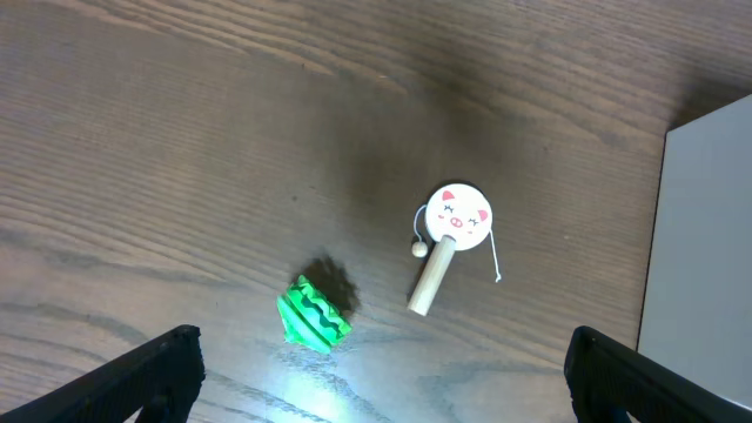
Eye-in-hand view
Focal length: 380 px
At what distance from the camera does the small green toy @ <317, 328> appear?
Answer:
23.9 cm
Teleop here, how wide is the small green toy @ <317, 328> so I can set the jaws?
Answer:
4.5 cm
